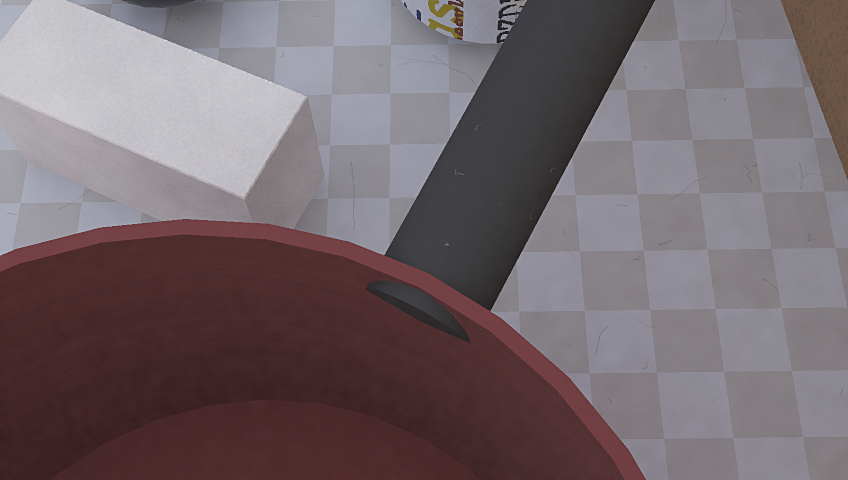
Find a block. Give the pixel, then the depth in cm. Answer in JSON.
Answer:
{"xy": [154, 120], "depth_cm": 25.4}

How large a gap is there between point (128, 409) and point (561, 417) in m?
0.120

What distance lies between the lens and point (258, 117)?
0.834 feet

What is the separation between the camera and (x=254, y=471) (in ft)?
0.833

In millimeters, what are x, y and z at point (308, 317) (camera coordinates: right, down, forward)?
(-23, 16, 209)

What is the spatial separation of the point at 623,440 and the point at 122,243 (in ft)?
0.455

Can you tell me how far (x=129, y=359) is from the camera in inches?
8.84

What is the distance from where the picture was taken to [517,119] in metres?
0.183

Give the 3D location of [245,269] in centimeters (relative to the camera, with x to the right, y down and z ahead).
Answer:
(-3.3, 0.5, 19.2)

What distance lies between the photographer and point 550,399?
0.173 m

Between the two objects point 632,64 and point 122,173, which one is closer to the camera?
point 122,173

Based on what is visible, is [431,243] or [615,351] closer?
[431,243]

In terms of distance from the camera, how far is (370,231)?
0.938 feet

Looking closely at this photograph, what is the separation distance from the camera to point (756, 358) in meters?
0.268

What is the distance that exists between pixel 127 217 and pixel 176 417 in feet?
0.204

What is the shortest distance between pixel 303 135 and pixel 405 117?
0.046 metres

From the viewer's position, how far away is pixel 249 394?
0.257 meters
